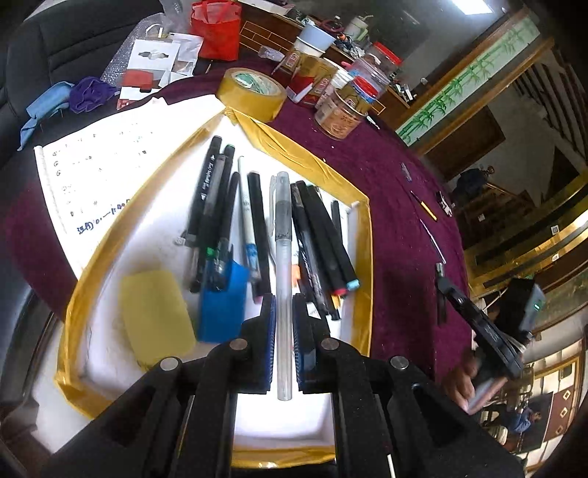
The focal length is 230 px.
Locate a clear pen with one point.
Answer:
(282, 257)

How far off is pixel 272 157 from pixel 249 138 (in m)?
0.04

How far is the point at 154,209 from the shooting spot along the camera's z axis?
0.568 ft

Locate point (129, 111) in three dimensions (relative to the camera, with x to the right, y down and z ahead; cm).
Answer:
(-18.1, -15.4, 18.9)

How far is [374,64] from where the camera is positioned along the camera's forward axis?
0.38 meters

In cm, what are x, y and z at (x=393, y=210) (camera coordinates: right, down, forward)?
(22.2, -6.3, 41.6)

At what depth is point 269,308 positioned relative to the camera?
4.20 inches

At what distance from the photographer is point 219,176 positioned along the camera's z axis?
0.682 ft

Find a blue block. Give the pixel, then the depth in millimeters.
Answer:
(222, 305), 159 millimeters

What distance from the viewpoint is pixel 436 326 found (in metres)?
0.34

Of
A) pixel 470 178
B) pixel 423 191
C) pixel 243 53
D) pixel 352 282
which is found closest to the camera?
pixel 352 282

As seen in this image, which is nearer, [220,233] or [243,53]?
[220,233]

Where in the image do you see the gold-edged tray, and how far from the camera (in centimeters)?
(362,235), 27.2 centimeters

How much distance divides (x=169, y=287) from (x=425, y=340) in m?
0.39

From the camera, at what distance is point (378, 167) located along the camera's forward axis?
47.2 centimetres

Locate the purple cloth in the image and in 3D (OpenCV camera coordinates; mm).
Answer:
(404,228), at (247, -27, 413)

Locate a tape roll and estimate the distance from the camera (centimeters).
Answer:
(252,94), 26.9 centimeters

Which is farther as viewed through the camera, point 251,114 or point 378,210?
point 378,210

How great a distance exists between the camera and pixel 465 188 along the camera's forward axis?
2.42m

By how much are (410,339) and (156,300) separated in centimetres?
34.1

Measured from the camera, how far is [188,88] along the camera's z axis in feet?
0.86

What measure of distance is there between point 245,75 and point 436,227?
59.6 cm
